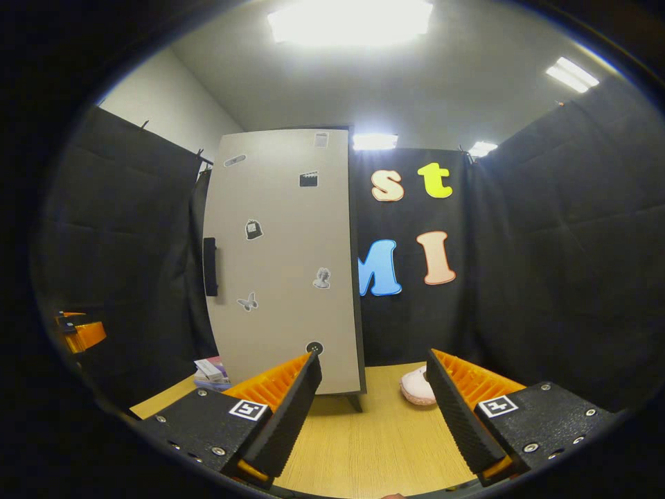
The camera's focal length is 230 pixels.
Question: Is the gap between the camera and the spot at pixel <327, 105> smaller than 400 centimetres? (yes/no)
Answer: yes

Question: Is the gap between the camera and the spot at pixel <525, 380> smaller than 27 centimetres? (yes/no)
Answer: no

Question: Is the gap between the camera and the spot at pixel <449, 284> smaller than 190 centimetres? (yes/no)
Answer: yes

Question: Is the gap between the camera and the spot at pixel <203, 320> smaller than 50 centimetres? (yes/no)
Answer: no

